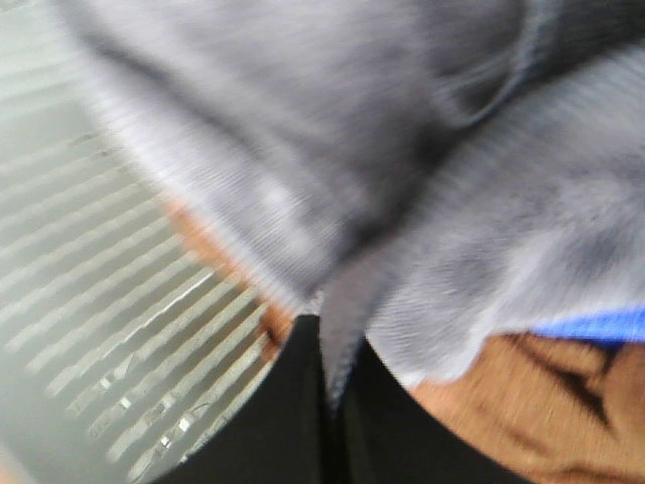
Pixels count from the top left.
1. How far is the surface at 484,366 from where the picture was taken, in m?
0.196 meters
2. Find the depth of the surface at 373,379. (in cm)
8.7 centimeters
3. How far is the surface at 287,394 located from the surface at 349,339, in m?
0.023 meters
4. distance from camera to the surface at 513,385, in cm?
19.3 centimeters
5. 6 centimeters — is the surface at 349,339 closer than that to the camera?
no
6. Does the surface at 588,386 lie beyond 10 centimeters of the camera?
yes
